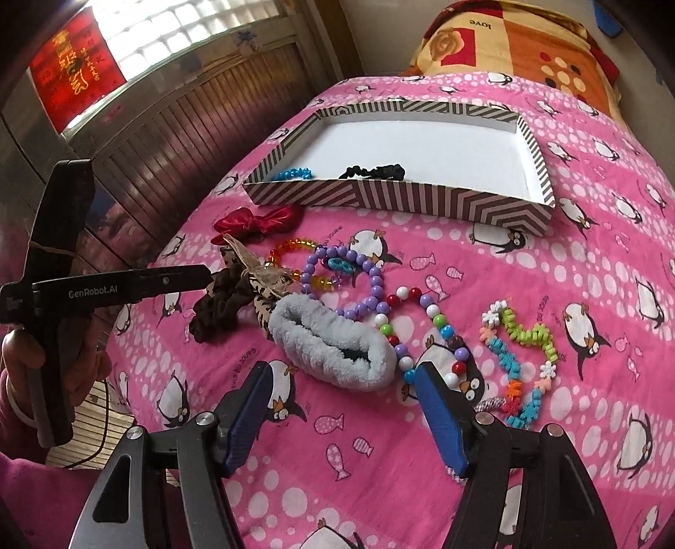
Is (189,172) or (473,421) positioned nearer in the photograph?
(473,421)

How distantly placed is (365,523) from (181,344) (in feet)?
0.751

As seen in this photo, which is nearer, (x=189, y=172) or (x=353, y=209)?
(x=353, y=209)

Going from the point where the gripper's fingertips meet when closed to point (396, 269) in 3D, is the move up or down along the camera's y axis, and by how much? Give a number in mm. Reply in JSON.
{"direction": "up", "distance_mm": 60}

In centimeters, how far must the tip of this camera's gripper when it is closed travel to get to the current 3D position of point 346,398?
4.5

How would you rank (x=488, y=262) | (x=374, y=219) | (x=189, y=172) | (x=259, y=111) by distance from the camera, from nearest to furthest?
(x=488, y=262) → (x=374, y=219) → (x=189, y=172) → (x=259, y=111)

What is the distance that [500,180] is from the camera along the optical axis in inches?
8.66

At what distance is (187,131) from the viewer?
1.269 ft

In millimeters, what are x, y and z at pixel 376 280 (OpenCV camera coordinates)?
(28, -14, 195)

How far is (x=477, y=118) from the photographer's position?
27.1 cm

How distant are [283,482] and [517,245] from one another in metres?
0.257

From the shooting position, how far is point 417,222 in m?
0.221

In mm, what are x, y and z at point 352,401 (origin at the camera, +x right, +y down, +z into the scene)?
(8, 67, 161)

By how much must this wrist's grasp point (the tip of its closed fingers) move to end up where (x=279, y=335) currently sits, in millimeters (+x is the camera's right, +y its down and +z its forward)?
(-38, -15, 24)

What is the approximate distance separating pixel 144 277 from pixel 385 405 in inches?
6.72

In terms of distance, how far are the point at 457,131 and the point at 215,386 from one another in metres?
0.420

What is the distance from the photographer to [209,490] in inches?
1.79

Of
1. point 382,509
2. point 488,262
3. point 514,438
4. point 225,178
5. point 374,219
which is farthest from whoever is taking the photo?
point 225,178

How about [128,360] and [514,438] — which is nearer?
[514,438]

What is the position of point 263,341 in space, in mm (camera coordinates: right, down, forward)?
(-63, 34, 204)

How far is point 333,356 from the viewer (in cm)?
13.8

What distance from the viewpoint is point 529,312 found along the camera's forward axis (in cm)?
15.3

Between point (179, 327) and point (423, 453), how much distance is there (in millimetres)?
256

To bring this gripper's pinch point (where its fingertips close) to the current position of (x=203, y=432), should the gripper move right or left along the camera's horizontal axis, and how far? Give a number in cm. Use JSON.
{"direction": "left", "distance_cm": 4.4}

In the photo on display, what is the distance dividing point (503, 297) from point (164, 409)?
31.2 centimetres

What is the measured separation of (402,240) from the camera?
21.6 centimetres

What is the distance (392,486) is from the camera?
0.411 feet
